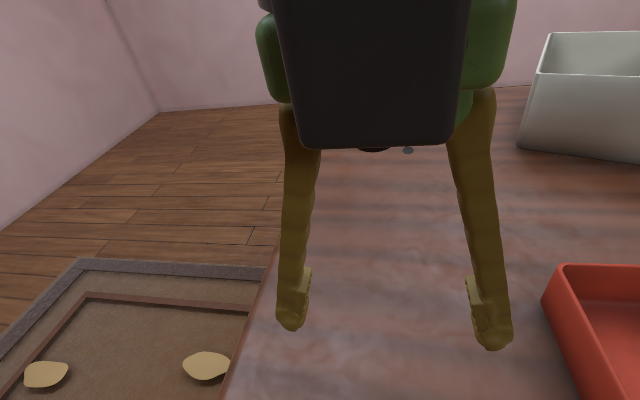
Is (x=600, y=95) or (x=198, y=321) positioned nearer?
(x=600, y=95)

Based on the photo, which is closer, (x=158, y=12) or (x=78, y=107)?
(x=78, y=107)

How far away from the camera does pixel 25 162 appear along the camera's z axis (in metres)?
2.094

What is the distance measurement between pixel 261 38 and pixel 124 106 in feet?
11.205

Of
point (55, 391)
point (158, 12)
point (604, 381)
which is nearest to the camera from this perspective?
point (604, 381)

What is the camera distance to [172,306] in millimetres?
1290

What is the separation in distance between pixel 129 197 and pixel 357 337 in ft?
7.148

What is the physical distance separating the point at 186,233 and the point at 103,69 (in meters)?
1.979

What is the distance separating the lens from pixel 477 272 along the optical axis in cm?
13.8

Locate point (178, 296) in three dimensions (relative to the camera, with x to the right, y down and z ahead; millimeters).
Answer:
(-603, 411, 1326)

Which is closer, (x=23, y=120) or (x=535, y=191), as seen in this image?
(x=535, y=191)

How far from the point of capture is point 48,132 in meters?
2.234

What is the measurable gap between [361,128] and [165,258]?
1.709 meters

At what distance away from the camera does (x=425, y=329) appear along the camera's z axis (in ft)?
0.975

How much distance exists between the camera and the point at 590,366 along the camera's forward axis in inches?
8.77

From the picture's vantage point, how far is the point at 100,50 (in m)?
2.630

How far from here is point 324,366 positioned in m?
0.284

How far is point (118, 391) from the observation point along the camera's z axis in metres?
1.050

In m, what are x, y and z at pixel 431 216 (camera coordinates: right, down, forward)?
(0.148, 0.022, 0.413)

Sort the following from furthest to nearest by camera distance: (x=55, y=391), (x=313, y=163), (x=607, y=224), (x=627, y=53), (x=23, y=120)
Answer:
(x=23, y=120)
(x=55, y=391)
(x=627, y=53)
(x=607, y=224)
(x=313, y=163)

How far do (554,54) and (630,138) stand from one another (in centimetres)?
24.6

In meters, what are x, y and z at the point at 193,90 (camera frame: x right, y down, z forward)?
(-1.244, -1.077, 3.058)

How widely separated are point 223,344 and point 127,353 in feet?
1.209
